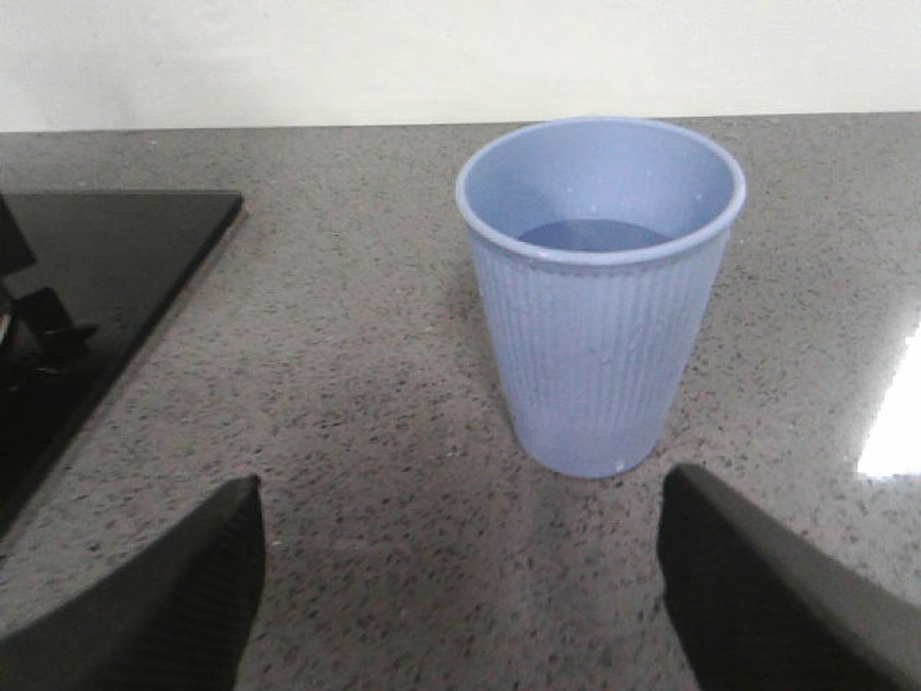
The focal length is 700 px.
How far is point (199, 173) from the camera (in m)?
0.464
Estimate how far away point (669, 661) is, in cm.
20.5
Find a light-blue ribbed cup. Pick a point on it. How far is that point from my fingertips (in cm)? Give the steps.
Where the fingertips would meet: at (470, 521), depth ≈ 11.7 cm
Light-blue ribbed cup: at (593, 330), depth ≈ 19.3 cm
Ahead = object depth - fingertip depth = 19.3 - 11.7 = 7.6 cm
Right of the fingertips ≈ 3.4 cm
Down from the fingertips ≈ -3.2 cm
Straight-line distance = √(ahead² + right² + down²) = √(7.6² + 3.4² + (-3.2)²) = 8.9 cm
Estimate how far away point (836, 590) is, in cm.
7.7
